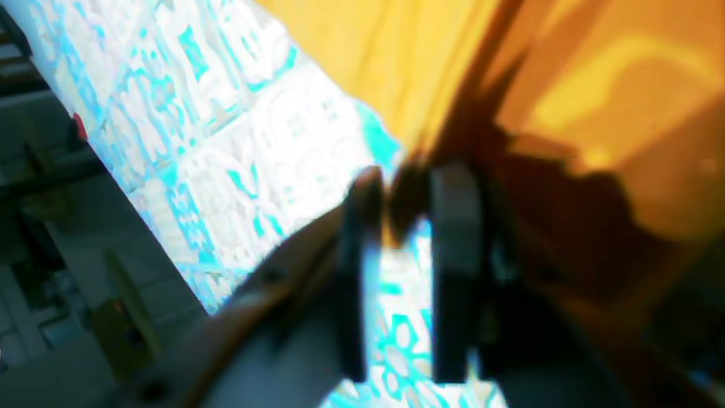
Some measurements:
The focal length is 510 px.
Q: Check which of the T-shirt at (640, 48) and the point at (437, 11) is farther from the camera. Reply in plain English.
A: Of the T-shirt at (640, 48) and the point at (437, 11), the one farther from the camera is the point at (437, 11).
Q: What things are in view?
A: A gripper, some bunched cloth, a patterned surface beneath it and a dark, cluttered background.
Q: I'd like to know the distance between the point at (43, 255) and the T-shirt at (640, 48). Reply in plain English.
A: The vector from the point at (43, 255) to the T-shirt at (640, 48) has a length of 344.8 cm.
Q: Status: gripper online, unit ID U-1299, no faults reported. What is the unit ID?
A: U-1299
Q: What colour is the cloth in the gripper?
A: Yellow-orange.
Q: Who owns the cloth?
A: Can't tell from the photo.
